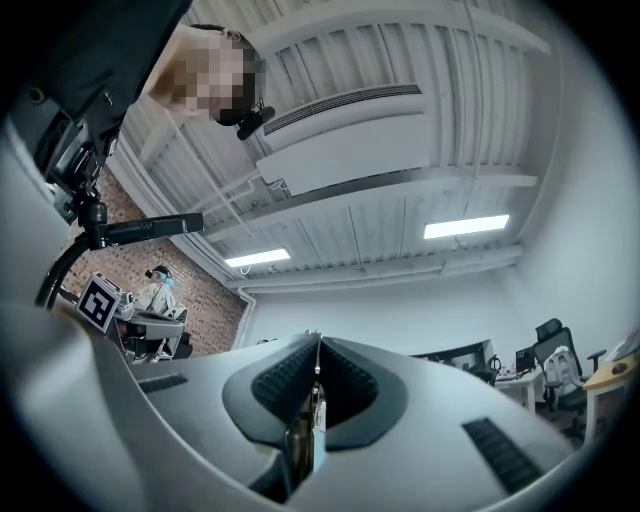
The camera sees pixel (x=356, y=232) at a depth of 2.1 metres.
The camera sees pixel (x=352, y=259) at a depth of 2.6 metres.
The distance of pixel (x=227, y=165) from pixel (x=301, y=303) is about 2.6 metres.
Pixel (x=301, y=303) lies at roughly 2.9 metres from the camera.
Comparing pixel (x=204, y=275) with pixel (x=227, y=165), the object at greater depth is pixel (x=204, y=275).
The actual distance between pixel (x=356, y=232) and pixel (x=363, y=233) is close to 0.1 metres.
